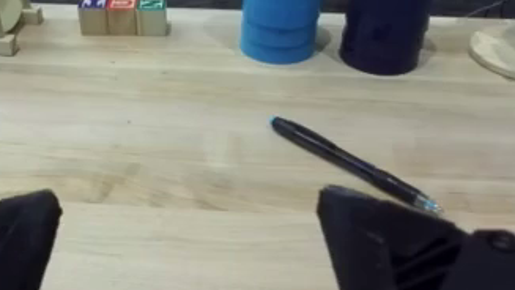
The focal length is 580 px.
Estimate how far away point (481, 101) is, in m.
0.503
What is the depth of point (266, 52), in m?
0.548
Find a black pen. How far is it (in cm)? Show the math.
Location: (292, 130)
Edges: (271, 120), (442, 212)
Size in the image = √((442 − 271)² + (212 − 120)²) = 194 px
Physical size ≈ 14.4 cm
Depth = focal length × physical size / size in the image = 580 × 14.4 / 194 = 43.1 cm
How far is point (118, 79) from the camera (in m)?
0.530
